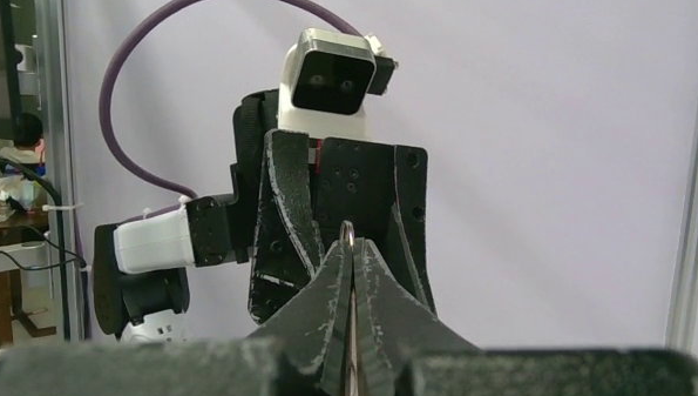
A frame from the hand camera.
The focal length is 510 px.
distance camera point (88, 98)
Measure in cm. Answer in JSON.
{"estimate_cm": 72}

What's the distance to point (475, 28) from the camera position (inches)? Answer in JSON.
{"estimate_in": 30}

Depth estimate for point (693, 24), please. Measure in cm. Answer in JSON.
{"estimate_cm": 77}

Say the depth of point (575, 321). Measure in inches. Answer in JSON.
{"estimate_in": 34}

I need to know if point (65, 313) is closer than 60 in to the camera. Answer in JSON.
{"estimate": true}

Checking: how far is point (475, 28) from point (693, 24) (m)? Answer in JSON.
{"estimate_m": 0.35}

